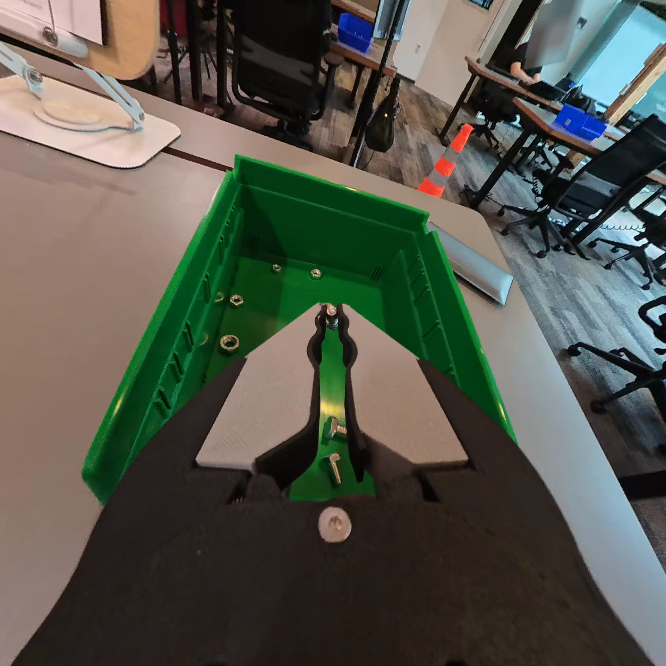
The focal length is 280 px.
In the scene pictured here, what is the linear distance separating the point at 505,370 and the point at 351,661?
385mm

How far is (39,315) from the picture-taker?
22.9 centimetres

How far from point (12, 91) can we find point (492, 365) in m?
0.739

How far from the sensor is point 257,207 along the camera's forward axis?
30.3 centimetres

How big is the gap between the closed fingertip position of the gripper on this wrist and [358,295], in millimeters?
206

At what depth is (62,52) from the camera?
26.0cm

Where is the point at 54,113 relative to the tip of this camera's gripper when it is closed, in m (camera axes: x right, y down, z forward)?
(-0.365, -0.274, 0.214)

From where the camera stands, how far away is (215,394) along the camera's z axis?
81 millimetres

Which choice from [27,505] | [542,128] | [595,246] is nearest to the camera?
[27,505]

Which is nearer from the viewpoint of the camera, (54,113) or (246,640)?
(246,640)

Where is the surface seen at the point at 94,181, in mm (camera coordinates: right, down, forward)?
(-285, -181, 335)

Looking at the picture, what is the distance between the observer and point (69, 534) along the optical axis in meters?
0.163

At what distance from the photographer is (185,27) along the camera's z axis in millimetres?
2895

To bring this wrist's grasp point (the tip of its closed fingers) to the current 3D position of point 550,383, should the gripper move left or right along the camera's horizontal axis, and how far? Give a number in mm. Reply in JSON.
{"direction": "right", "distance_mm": 283}

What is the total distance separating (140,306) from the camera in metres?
0.259

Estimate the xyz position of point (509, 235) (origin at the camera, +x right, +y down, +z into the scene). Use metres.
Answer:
(1.583, -0.873, 2.507)

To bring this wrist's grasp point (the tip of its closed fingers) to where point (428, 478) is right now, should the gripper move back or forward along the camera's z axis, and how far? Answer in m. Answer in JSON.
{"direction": "back", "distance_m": 0.091}

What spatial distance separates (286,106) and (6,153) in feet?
5.743

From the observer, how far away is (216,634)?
0.126ft

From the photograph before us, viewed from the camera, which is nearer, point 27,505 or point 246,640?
point 246,640

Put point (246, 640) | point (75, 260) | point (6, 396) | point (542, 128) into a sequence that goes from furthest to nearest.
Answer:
1. point (542, 128)
2. point (75, 260)
3. point (6, 396)
4. point (246, 640)

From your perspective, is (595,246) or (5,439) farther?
(595,246)

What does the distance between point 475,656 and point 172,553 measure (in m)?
0.046

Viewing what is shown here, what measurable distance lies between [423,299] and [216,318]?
20.0 centimetres

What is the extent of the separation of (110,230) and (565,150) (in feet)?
20.103

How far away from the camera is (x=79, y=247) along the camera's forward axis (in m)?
0.276

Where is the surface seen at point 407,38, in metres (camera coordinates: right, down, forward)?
(1.243, -4.915, 4.666)
